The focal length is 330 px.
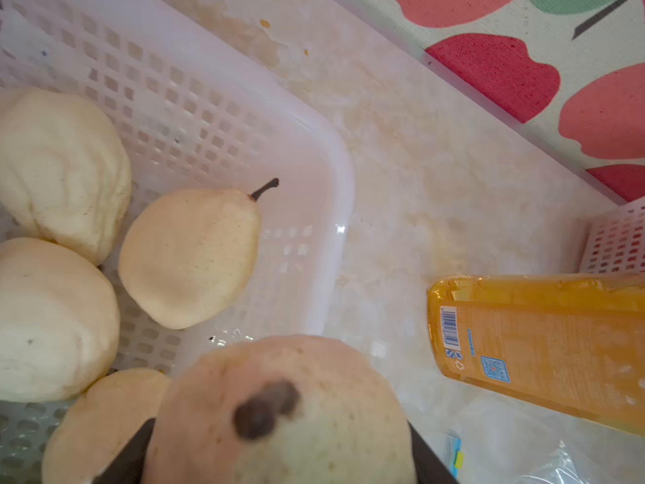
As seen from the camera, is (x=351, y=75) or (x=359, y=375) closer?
(x=359, y=375)

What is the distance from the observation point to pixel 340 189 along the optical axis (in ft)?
0.588

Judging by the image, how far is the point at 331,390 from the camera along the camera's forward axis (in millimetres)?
72

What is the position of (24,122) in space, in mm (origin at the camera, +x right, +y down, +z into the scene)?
(-135, -51, 130)

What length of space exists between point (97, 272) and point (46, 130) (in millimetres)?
67

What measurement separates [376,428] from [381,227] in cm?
26.5

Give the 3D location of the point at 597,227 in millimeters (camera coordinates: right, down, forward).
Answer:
(359, -17, 493)

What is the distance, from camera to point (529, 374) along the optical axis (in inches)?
10.52

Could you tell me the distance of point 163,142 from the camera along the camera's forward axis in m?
0.192

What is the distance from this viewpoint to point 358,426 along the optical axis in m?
0.071

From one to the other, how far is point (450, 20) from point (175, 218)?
0.369 metres

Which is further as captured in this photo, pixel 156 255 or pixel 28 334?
pixel 156 255

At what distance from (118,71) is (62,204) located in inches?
2.74

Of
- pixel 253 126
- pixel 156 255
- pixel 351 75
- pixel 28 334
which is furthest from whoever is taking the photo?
pixel 351 75

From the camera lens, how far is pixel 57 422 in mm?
174

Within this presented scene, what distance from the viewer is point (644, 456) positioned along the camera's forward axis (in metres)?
0.525

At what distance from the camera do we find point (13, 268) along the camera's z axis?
0.398 feet
